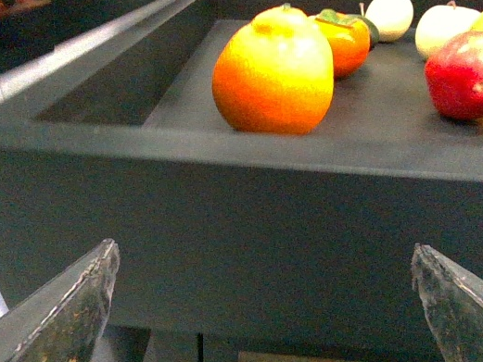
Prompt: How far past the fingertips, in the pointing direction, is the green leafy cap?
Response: 0.364m.

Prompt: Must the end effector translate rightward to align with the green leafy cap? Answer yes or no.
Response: Yes.

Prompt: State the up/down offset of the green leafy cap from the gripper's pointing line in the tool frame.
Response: Up: 0.018m.

